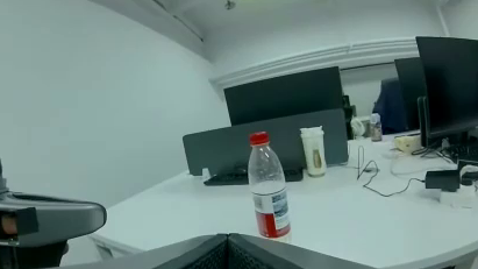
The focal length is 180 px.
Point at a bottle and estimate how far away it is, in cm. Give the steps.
Pixel: (269, 189)
Opposite edges: (249, 188), (285, 184)
Size in pixels = sqrt((285 - 249)^2 + (188 - 184)^2) = 36 px
Real size ≈ 6.3 cm
Distance = focal length * real size / size in pixels = 180 * 6.3 / 36 = 31.5 cm
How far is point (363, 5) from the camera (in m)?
2.363
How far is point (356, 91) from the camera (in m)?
3.056
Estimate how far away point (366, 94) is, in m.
2.985
